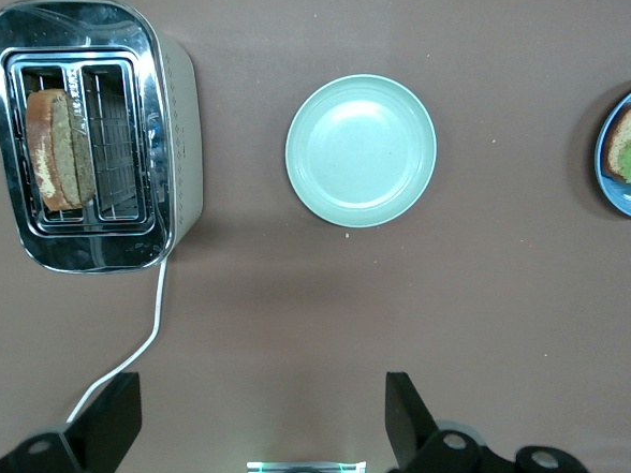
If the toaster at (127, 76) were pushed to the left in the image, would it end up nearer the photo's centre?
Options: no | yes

no

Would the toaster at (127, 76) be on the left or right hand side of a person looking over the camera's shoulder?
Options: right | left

left

